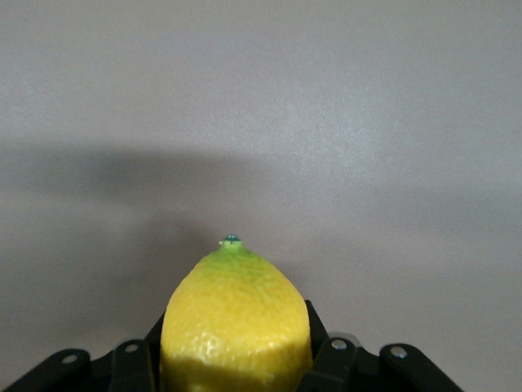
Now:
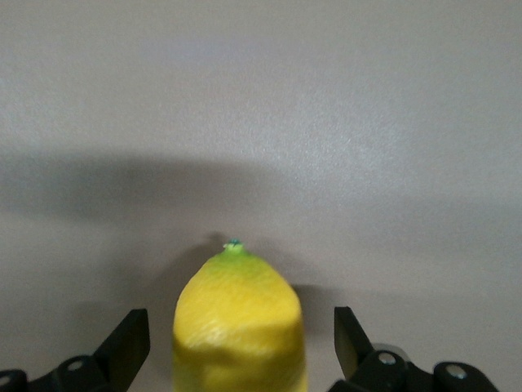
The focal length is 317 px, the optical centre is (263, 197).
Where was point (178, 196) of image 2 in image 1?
[181, 184]
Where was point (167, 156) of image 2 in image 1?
[171, 148]
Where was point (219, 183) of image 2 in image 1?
[218, 172]
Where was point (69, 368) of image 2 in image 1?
on the gripper
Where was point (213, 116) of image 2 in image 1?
[212, 111]
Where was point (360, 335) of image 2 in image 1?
on the gripper
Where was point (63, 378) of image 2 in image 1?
on the gripper
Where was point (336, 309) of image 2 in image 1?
on the gripper
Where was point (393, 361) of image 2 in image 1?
on the gripper
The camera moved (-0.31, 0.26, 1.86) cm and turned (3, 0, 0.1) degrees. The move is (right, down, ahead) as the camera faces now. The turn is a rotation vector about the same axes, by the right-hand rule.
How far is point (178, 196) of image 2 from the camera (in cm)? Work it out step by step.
Same point in image 1: (181, 184)
Lens distortion: small
Corrected for the turn = (181, 184) rotated by (-3, 0, -0.1) degrees = (181, 201)
Disparity in y = 201 - 196 = 5 px, too small to triangulate
Depth: about 16.0 cm
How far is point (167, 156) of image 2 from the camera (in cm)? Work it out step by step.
Same point in image 1: (171, 148)
Lens distortion: small
Corrected for the turn = (171, 148) rotated by (-3, 0, -0.1) degrees = (172, 165)
Disparity in y = 165 - 156 = 9 px, too small to triangulate
Depth: about 15.7 cm
